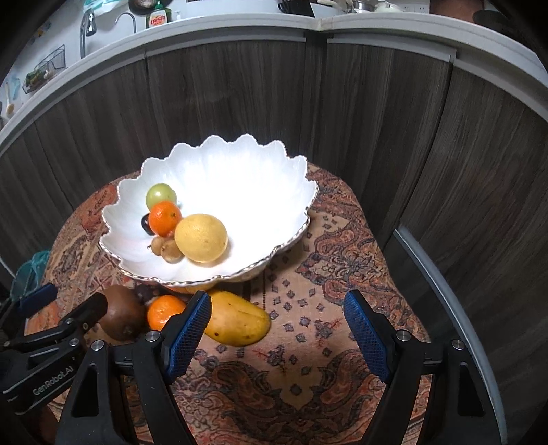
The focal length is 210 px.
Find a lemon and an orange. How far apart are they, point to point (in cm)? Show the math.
Lemon: pixel (200, 235), depth ≈ 20.3 cm
Orange: pixel (164, 306), depth ≈ 17.1 cm
Difference in the image plane ≈ 7.3 cm
Depth difference = 20.3 - 17.1 = 3.2 cm
Straight-line distance = √(difference in the image plane² + depth difference²) = √(7.3² + 3.2²) = 8.0 cm
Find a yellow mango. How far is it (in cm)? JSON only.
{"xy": [238, 323], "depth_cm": 16.8}
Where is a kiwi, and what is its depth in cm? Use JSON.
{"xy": [124, 320], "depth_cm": 15.3}
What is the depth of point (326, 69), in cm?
40.5
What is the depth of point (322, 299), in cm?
21.3
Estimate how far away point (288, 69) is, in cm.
42.1
